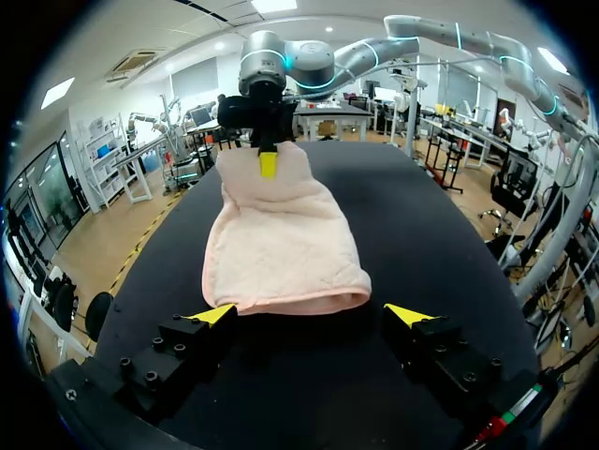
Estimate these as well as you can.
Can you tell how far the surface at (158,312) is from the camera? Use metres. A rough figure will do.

0.2 metres.

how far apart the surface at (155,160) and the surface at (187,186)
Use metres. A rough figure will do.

1.9 metres.

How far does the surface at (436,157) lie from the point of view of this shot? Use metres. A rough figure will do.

2.3 metres.

